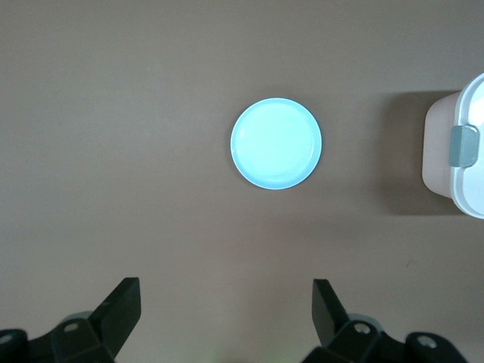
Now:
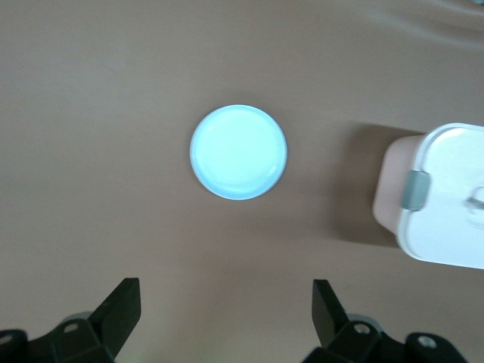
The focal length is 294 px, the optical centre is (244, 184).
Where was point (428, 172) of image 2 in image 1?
[474, 125]
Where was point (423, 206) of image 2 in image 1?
[476, 160]
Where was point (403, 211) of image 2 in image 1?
[454, 170]
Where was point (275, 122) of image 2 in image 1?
[305, 109]
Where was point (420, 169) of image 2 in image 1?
[464, 122]
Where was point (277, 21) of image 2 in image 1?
[291, 13]
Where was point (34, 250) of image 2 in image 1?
[108, 262]
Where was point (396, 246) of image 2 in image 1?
[459, 212]
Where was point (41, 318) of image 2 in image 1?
hidden
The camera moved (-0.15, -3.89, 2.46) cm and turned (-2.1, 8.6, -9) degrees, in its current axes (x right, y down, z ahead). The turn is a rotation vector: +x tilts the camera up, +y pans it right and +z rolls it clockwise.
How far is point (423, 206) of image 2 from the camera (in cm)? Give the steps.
Match in image 1: (476, 160)
Lens distortion: small
Corrected for the turn = (476, 160) rotated by (2.1, -8.6, 9) degrees = (413, 182)
Shift in y = 182 - 206 = -24 px
Pixels from centre = 182 - 184 = -2 px
Depth = (focal length × move down - pixels from centre × move ahead) / shift = (294 × (-3.89) - (-2) × 2.46) / (-24) = (-1143.66 - (-4.92)) / (-24) = -1138.74 / (-24) = 47.4 cm
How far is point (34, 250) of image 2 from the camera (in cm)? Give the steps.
Match in image 1: (108, 262)
Lens distortion: small
Corrected for the turn = (108, 262) rotated by (2.1, -8.6, 9) degrees = (41, 229)
Shift in y = 229 - 250 = -21 px
Pixels from centre = 229 - 184 = 45 px
Depth = (focal length × move down - pixels from centre × move ahead) / shift = (294 × (-3.89) - 45 × 2.46) / (-21) = (-1143.66 - 110.7) / (-21) = -1254.36 / (-21) = 59.7 cm
